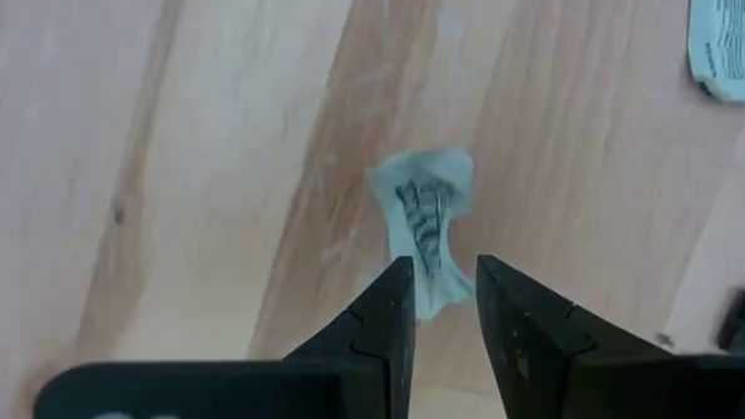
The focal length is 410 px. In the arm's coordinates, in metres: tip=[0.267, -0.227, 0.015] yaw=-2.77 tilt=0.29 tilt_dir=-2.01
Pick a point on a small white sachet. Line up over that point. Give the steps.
Small white sachet: at (422, 181)
Going straight down, the gripper lands at: (419, 244)
Error right in the image ≈ 0.000 m
Error up in the image ≈ 0.020 m
Image right, in the arm's axes = (cos(yaw), sin(yaw)) = (cos(-2.77), sin(-2.77)) = (-0.932, -0.363)
Image up, in the arm's axes = (-sin(yaw), cos(yaw)) = (0.363, -0.932)
Move = error right × image right + error up × image up = 0.000 × (-0.932, -0.363) + 0.020 × (0.363, -0.932) = (0.007, -0.019) m
Goal = tip + move = (0.267, -0.227) + (0.007, -0.019) = (0.274, -0.246) m
Length of the move = √(0.007² + (-0.019)²) = 0.02025 m
Lined up already (within 0.02 m)? 0.02025 ≥ 0.02, so no
